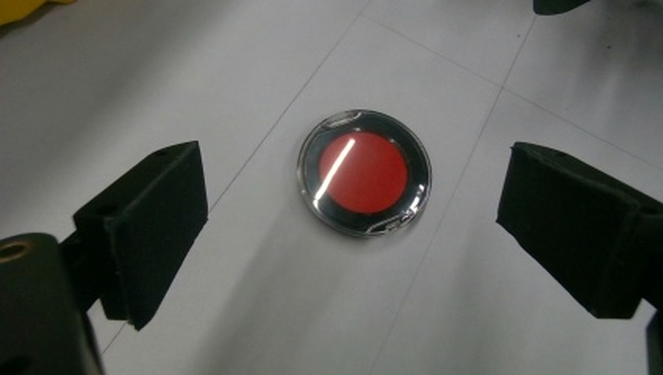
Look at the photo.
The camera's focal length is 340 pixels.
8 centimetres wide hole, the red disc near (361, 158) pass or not Yes
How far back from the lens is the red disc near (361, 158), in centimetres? Close to 16 centimetres.
